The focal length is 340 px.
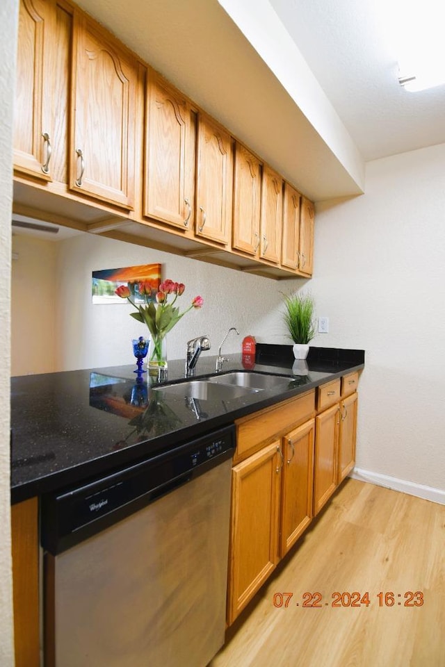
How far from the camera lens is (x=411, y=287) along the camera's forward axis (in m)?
2.38

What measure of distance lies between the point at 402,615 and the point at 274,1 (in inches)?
100

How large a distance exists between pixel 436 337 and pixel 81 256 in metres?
4.07

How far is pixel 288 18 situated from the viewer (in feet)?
4.62

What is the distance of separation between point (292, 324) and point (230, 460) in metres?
1.71

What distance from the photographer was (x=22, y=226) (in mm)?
3303

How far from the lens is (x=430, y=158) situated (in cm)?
230

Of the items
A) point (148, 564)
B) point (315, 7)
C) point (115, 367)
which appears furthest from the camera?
point (115, 367)

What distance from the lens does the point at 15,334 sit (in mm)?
4523

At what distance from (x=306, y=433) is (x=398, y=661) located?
0.87 metres

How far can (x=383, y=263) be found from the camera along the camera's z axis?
249cm

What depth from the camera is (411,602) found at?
4.83 feet

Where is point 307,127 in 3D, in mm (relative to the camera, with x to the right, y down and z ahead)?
(422, -1021, 1672)

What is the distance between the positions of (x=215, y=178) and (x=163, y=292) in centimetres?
61

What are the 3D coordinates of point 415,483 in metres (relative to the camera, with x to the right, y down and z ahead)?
(1.36, 1.06, 2.38)

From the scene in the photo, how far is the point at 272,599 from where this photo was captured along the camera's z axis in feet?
4.79

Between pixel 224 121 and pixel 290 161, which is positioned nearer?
pixel 224 121

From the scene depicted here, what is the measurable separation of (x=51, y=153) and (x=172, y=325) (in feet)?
3.16

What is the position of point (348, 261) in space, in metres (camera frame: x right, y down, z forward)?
(0.98, -0.56, 2.63)

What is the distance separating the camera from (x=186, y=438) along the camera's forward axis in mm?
953

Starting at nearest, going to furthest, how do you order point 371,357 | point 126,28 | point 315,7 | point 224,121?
1. point 126,28
2. point 315,7
3. point 224,121
4. point 371,357

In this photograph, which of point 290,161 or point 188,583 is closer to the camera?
point 188,583

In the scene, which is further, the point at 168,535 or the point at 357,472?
the point at 357,472
